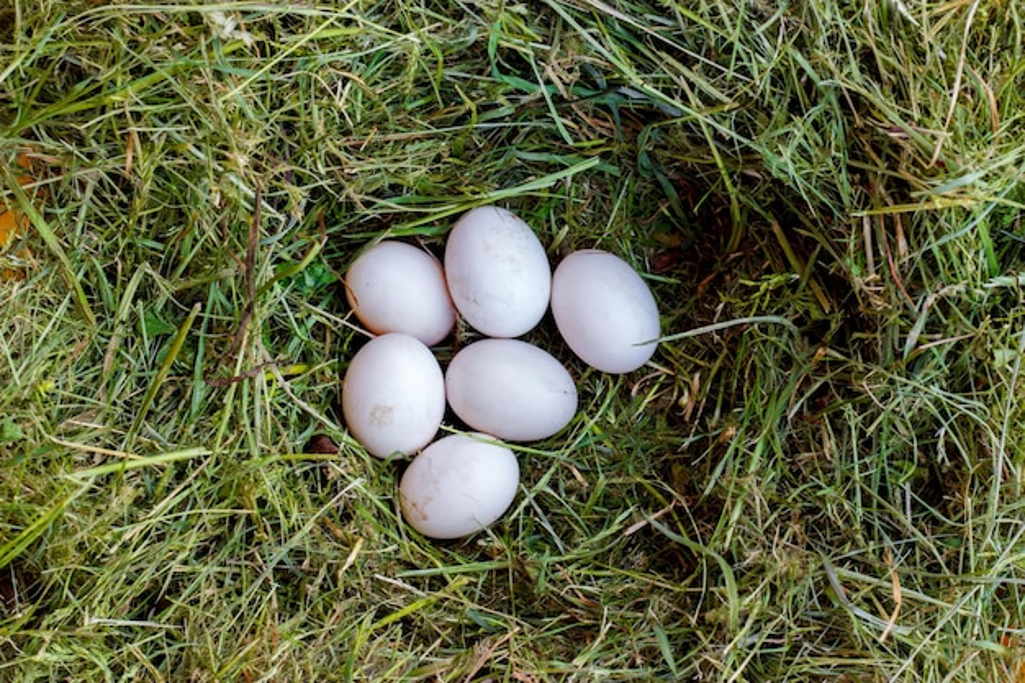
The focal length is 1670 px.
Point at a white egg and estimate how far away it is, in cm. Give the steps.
Pixel: (510, 390)
Endpoints: (446, 372), (575, 408)
Size in the image = √((575 − 446)² + (408 − 372)²) = 134 px
Actual size ≈ 5.9 cm
Distance from the camera = focal length × actual size ÷ size in the image = 1670 × 5.9 ÷ 134 = 73.5 cm
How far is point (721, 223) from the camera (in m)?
0.759
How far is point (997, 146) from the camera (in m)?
0.691
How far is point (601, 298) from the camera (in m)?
0.734
